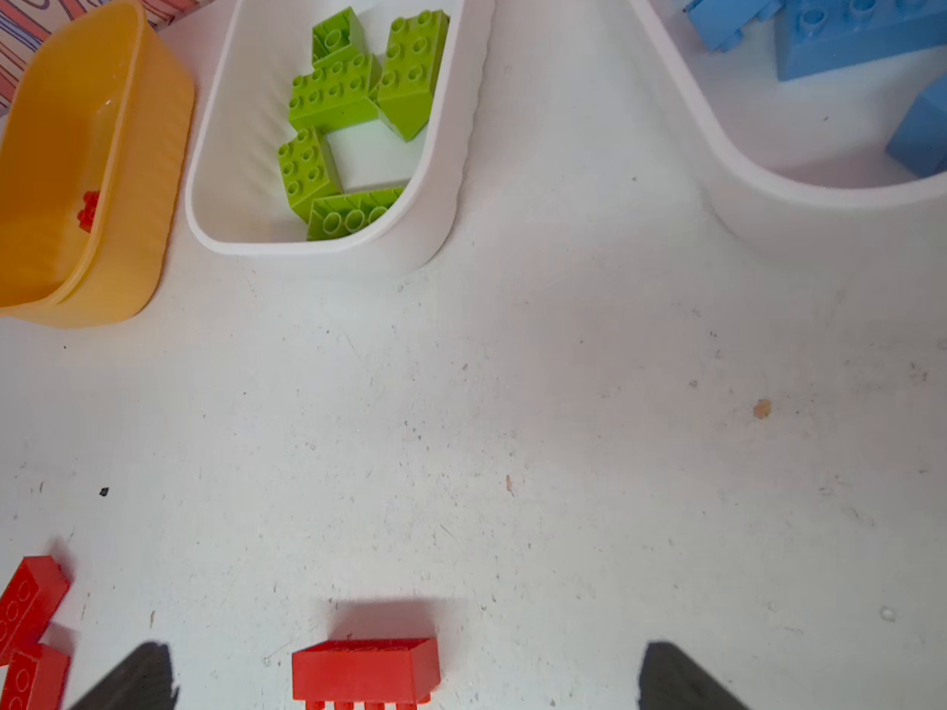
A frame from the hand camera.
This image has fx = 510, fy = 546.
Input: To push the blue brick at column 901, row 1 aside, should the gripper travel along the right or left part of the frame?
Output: right
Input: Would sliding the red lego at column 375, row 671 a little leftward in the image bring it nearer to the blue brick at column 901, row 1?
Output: no
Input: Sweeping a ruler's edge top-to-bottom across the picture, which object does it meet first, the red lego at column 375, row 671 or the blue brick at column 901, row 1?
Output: the blue brick
